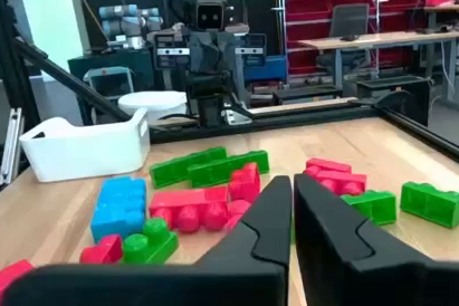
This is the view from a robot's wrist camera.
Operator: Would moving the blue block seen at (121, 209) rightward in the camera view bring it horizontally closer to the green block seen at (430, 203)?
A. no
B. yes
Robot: B
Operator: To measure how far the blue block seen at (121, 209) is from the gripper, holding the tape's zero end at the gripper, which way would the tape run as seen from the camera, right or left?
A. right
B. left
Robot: B
